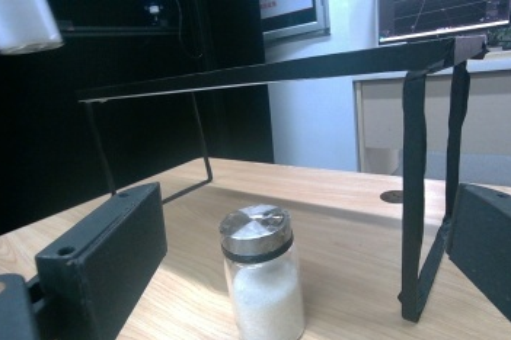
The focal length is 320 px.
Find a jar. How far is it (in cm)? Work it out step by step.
Location: (261, 263)
Edge pixels: (228, 282), (299, 272)
Size in the image = sqrt((299 - 228)^2 + (282 - 272)^2) = 72 px
Physical size: about 6.9 cm
Depth = focal length * physical size / size in the image = 320 * 6.9 / 72 = 30.7 cm
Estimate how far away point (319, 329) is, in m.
0.343
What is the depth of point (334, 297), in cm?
38.8
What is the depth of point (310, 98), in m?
2.092
